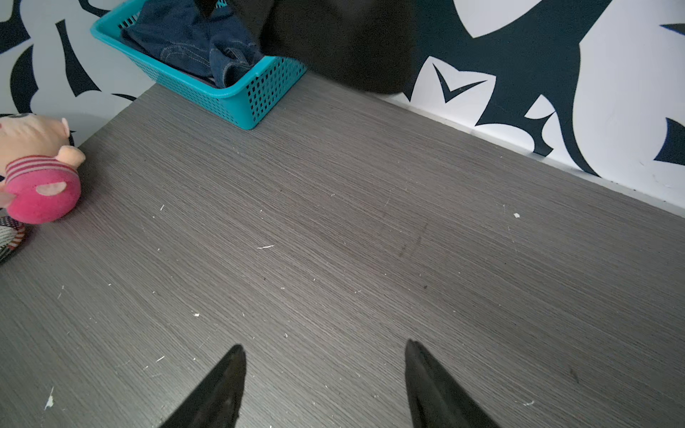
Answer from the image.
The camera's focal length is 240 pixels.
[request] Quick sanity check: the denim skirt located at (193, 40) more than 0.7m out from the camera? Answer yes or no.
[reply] no
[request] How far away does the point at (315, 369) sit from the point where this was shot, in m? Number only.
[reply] 0.276
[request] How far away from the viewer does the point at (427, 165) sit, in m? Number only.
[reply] 0.386
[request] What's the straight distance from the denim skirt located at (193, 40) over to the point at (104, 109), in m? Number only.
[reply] 0.264
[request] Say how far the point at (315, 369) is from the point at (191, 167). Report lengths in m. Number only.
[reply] 0.355
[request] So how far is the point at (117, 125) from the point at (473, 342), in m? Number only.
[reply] 0.683
